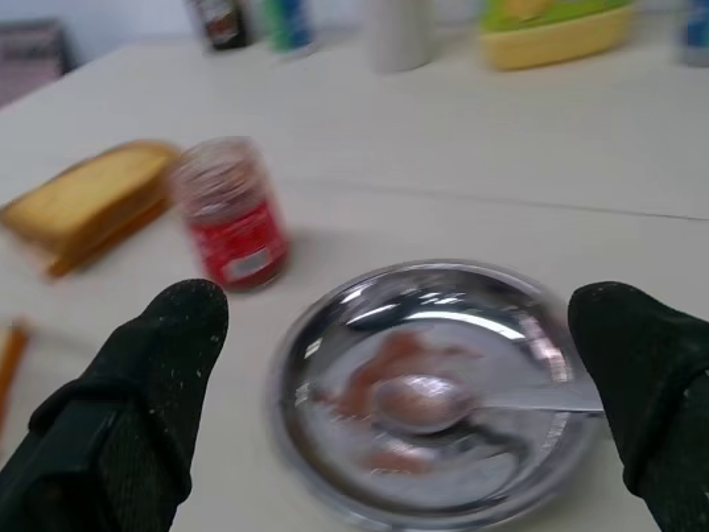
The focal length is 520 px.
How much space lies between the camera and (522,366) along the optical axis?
0.231 metres

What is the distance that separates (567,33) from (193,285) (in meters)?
0.507

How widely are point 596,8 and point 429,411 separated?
43.4 centimetres

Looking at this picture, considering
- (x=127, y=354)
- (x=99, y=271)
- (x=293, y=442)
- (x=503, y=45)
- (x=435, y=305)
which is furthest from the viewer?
(x=503, y=45)

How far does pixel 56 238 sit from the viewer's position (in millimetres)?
366

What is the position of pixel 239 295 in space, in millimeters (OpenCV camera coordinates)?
(-72, 18, 324)

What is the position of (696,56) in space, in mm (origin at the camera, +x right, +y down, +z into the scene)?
(298, -183, 453)

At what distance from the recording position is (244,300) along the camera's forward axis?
1.047 feet

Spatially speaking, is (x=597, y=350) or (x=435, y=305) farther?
(x=435, y=305)

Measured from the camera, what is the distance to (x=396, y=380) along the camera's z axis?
246mm

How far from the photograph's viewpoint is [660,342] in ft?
0.247

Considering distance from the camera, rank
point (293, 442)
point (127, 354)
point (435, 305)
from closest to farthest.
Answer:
1. point (127, 354)
2. point (293, 442)
3. point (435, 305)

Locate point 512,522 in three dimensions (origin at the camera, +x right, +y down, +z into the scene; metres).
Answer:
(0.056, 0.091, 0.185)

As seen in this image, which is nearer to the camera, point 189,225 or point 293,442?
point 293,442

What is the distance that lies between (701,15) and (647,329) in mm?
483

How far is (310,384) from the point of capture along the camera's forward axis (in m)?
0.249

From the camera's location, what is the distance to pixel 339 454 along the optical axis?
8.45 inches

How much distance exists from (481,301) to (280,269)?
133mm

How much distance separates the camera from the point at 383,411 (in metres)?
0.233

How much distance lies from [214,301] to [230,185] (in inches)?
8.21

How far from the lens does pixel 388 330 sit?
0.887ft

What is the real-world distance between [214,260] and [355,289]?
0.093 m

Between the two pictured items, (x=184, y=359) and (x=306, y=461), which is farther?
(x=306, y=461)
